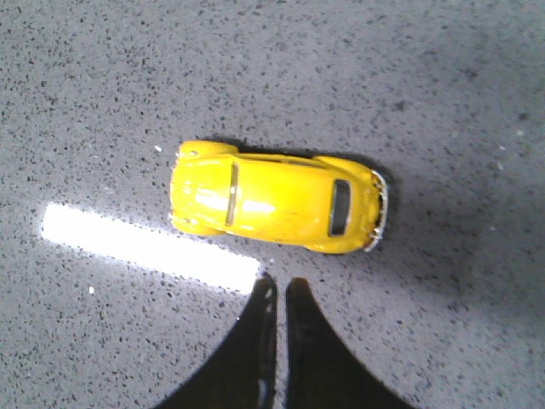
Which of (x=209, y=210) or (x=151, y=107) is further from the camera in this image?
(x=151, y=107)

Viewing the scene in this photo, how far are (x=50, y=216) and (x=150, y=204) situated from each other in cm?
5.8

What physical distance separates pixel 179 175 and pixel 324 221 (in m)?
0.07

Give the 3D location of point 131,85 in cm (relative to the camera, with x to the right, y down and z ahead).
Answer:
(-8.0, -6.0, 23.1)

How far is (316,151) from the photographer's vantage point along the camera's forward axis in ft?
0.73

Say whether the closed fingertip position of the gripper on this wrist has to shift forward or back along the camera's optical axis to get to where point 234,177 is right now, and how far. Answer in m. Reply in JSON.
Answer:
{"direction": "forward", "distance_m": 0.078}

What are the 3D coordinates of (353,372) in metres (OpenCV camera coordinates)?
(0.013, 0.030, 0.071)

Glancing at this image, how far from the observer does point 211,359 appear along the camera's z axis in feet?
0.26

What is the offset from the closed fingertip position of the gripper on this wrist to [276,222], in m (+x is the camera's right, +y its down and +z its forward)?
(0.000, -0.019, 0.075)

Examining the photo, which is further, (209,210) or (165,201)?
(165,201)

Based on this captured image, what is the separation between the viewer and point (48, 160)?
0.24 m

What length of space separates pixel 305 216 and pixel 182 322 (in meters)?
0.10

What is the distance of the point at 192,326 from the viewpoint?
0.23 m

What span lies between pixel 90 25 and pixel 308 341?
0.22 m

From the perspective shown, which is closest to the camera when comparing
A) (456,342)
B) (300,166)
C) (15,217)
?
(300,166)

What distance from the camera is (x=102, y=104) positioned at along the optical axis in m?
0.23

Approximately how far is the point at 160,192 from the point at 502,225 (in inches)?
7.10

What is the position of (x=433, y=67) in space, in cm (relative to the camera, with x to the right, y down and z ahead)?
(8.0, -6.5, 21.5)

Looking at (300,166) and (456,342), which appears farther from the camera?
(456,342)

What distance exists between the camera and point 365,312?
8.68 inches

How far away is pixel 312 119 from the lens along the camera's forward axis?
0.729 ft

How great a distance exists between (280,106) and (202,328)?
0.13m

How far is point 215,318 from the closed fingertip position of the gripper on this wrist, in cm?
12.2

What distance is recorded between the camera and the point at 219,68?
0.23m

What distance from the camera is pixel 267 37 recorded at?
223 millimetres

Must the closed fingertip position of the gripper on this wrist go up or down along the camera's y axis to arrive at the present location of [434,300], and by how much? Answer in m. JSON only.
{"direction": "down", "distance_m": 0.022}

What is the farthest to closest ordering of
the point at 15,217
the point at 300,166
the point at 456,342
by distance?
1. the point at 15,217
2. the point at 456,342
3. the point at 300,166
